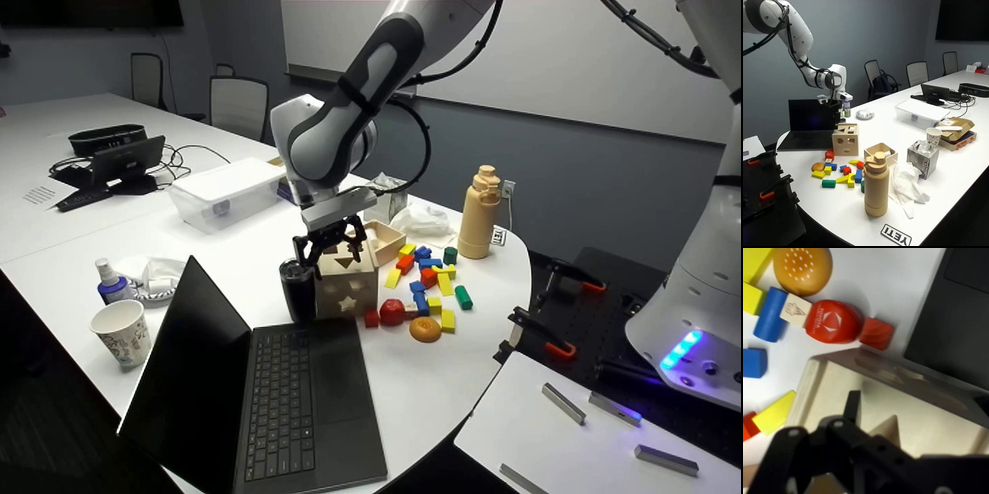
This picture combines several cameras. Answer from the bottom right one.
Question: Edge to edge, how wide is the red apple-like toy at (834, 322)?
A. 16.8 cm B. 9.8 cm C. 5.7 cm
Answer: C. 5.7 cm

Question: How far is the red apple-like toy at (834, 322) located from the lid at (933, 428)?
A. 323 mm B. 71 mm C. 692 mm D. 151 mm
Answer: D. 151 mm

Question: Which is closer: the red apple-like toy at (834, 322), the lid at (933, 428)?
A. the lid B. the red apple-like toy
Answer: A. the lid

